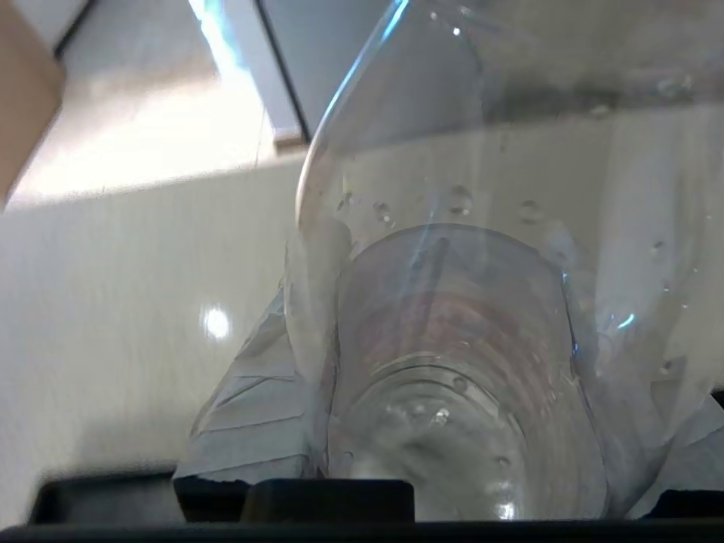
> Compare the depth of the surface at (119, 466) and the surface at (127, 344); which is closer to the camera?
surface at (119, 466)
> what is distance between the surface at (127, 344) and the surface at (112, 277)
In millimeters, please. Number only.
55
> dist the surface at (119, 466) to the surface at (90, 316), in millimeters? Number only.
106
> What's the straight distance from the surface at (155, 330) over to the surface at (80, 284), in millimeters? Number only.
73
